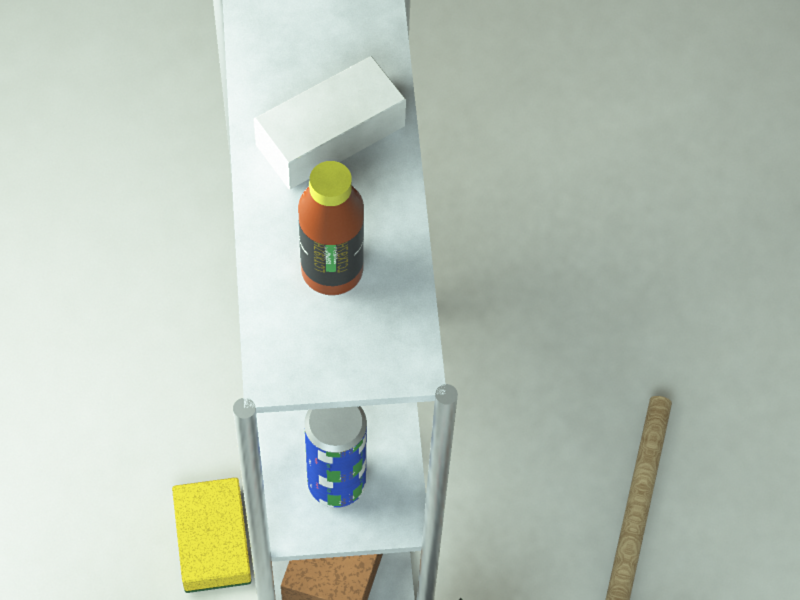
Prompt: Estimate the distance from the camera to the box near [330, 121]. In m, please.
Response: about 1.51 m

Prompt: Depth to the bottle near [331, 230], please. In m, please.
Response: about 1.40 m

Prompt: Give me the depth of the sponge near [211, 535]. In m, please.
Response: about 2.04 m

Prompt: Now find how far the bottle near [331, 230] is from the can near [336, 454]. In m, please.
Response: about 0.30 m

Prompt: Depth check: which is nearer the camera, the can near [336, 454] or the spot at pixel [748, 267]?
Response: the can near [336, 454]

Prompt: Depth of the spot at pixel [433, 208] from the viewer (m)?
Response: about 2.28 m

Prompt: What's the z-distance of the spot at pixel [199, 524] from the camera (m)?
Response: about 2.05 m

